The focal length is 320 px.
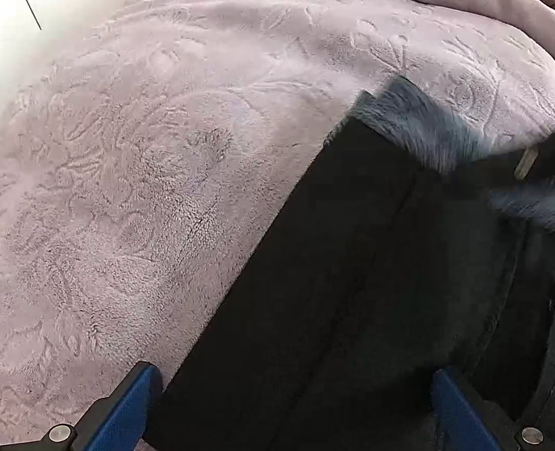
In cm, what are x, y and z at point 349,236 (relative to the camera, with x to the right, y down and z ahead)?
(2.5, 0.3, 10.8)

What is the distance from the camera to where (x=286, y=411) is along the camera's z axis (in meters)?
0.090

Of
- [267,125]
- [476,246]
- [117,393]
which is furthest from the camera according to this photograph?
[267,125]

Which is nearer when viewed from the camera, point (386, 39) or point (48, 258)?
point (48, 258)

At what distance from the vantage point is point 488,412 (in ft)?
0.206

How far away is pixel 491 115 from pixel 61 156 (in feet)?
0.686

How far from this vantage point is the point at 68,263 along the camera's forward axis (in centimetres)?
10.8

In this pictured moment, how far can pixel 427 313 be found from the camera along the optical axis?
9.7 centimetres

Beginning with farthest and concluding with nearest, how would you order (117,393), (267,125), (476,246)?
(267,125)
(476,246)
(117,393)

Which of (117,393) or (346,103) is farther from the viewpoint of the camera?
(346,103)

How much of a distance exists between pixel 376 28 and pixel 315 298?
158mm

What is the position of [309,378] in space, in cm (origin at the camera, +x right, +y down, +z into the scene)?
(1.0, 4.8, 9.3)

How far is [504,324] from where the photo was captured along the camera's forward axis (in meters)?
0.093

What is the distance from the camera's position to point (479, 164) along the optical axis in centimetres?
11.5

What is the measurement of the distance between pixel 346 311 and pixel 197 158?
7.9 cm

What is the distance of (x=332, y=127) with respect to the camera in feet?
0.427

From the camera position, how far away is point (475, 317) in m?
0.095

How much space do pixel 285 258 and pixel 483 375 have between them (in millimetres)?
84

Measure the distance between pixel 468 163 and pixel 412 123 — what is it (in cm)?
2.9

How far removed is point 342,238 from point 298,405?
58 mm

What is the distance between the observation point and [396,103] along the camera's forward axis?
131 mm

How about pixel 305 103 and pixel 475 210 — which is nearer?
pixel 475 210

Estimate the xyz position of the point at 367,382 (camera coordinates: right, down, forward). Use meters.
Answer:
(0.029, 0.050, 0.092)
